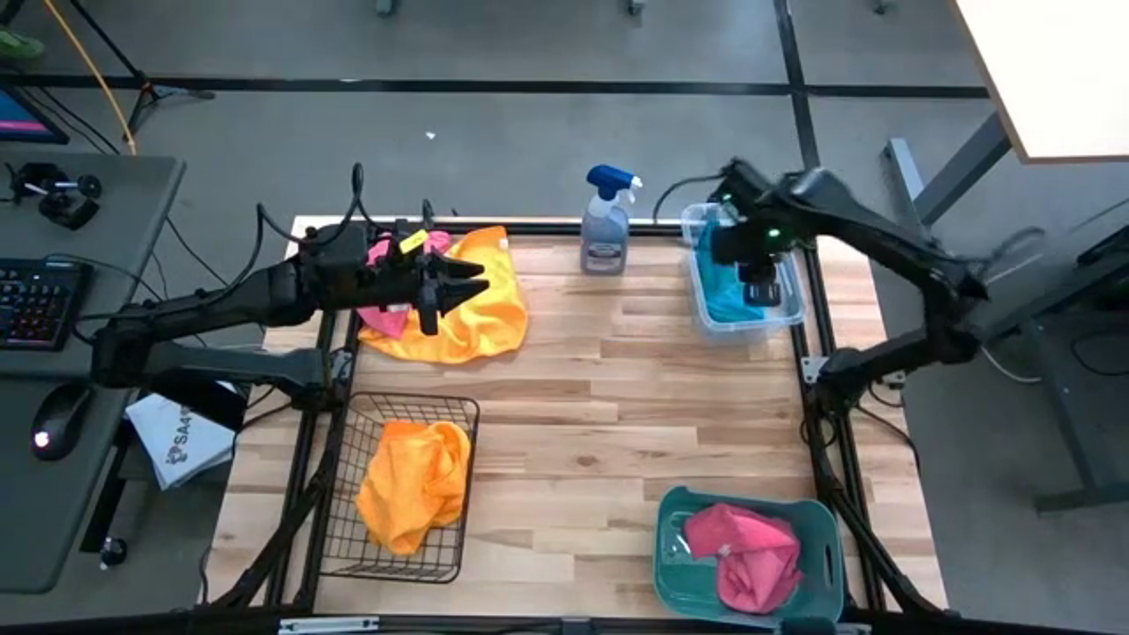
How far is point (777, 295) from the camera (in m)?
0.851
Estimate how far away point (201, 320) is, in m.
0.682
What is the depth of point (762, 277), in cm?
86.4
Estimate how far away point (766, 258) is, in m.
0.848
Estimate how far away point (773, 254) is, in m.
0.835
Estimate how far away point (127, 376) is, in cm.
71.4
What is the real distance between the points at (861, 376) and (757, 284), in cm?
22.2
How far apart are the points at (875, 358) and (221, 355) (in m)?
0.960
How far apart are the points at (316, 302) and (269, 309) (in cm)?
5.9
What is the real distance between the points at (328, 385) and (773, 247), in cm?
73.1
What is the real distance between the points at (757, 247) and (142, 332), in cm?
81.5
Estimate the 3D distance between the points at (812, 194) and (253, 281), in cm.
70.4
